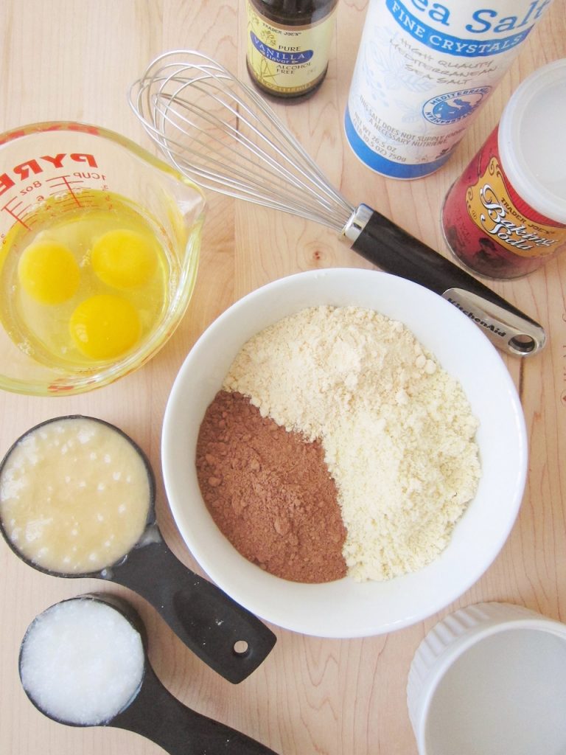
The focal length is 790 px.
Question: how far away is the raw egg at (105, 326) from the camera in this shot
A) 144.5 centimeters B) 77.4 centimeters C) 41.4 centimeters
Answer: C

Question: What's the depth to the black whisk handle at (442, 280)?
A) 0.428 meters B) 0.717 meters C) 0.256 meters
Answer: A

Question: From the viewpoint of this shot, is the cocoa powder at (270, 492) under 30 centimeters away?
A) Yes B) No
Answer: B

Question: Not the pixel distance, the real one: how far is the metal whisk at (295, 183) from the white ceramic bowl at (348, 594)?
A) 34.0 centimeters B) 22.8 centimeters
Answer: B

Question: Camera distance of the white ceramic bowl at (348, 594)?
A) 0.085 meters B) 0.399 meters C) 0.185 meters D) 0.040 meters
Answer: B

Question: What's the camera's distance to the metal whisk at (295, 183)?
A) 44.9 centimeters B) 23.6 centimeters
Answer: A

